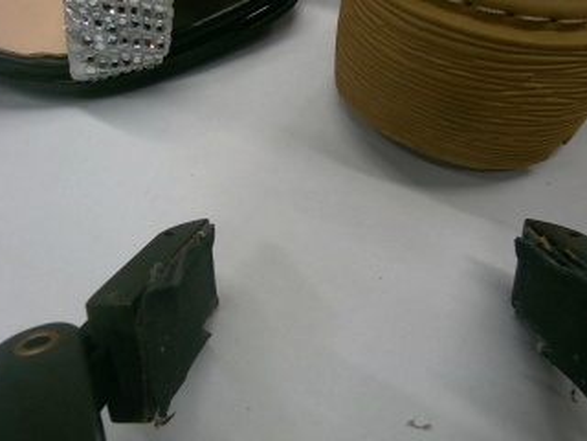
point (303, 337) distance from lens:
4 inches
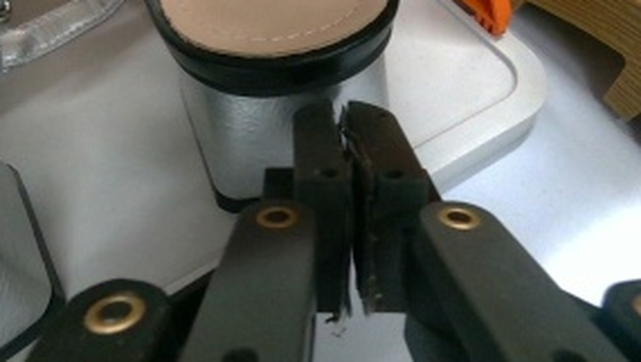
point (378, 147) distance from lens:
3 inches
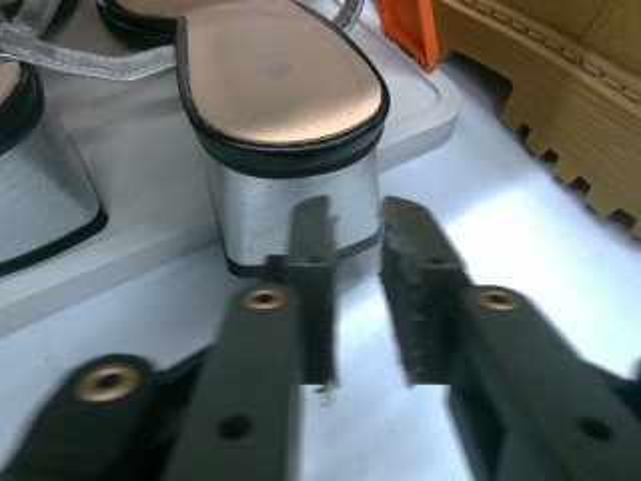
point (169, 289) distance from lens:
6 inches
